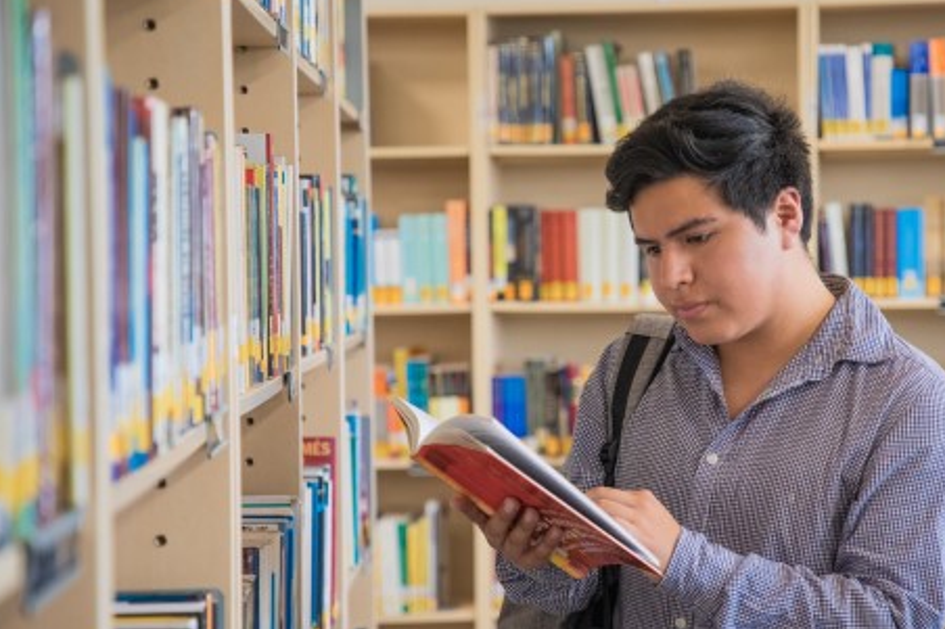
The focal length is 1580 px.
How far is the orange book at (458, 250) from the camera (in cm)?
468.0
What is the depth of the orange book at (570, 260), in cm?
466.4
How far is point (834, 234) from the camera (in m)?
4.551
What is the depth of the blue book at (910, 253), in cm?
452.7
